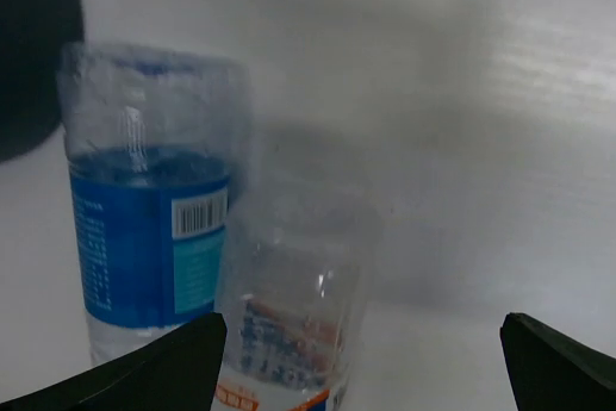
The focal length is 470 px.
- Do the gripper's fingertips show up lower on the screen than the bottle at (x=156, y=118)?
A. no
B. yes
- B
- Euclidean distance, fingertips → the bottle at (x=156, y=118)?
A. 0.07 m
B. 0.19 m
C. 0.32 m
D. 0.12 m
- D
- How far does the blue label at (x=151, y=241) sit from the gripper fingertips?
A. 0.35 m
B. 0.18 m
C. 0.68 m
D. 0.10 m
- D
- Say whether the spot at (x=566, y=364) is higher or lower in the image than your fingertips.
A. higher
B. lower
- B
